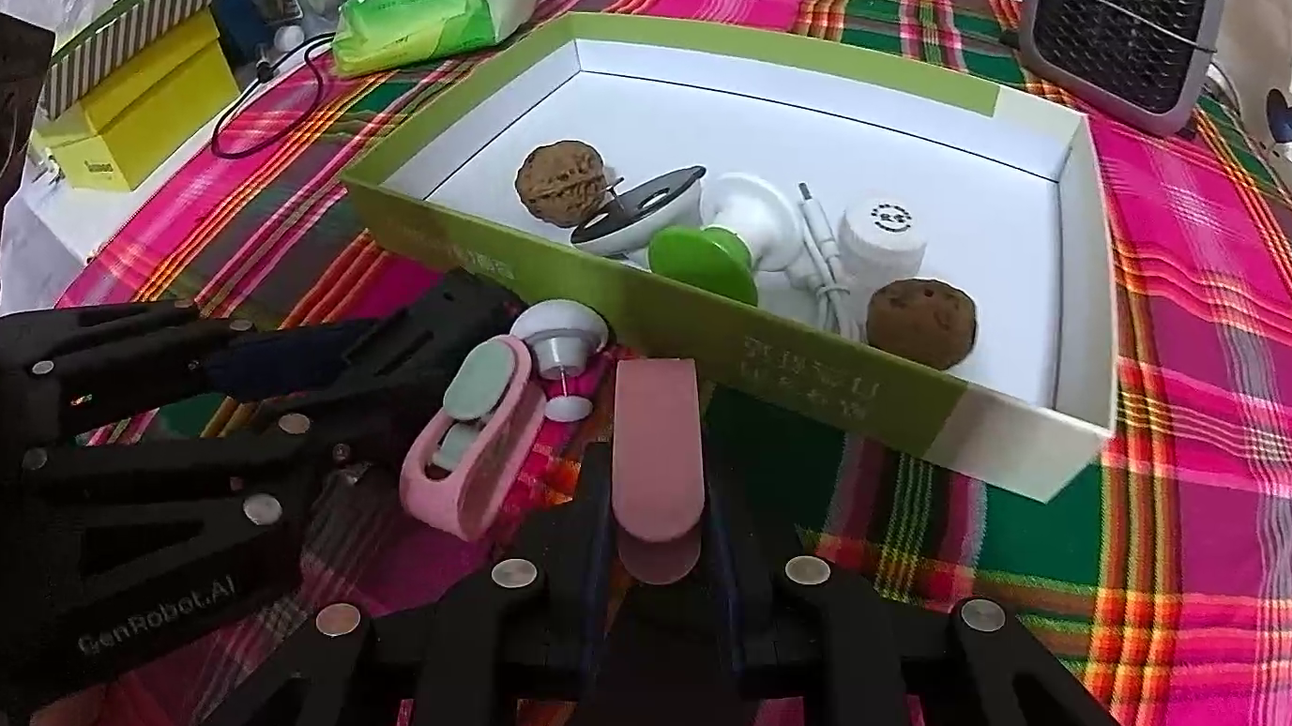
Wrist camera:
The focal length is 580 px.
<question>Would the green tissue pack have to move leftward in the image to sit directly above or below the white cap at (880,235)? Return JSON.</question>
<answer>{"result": "no"}</answer>
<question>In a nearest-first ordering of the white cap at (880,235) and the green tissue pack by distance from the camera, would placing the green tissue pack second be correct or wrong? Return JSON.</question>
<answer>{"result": "correct"}</answer>
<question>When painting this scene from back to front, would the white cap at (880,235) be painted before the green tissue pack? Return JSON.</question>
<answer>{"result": "no"}</answer>
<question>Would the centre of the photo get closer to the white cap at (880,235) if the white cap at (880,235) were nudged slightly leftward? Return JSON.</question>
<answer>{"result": "yes"}</answer>
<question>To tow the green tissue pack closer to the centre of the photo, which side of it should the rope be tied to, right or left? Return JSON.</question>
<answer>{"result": "right"}</answer>
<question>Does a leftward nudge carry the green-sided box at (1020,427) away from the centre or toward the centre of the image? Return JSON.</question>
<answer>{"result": "toward the centre"}</answer>
